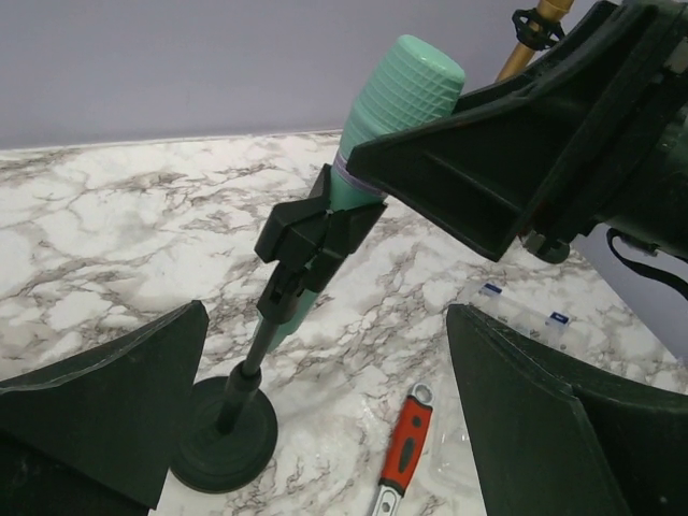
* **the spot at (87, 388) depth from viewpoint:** 3.2 in
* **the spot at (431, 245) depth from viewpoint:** 27.3 in
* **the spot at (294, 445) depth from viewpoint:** 17.1 in
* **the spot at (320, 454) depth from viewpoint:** 17.2 in
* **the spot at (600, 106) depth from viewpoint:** 5.5 in
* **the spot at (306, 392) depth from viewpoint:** 18.6 in
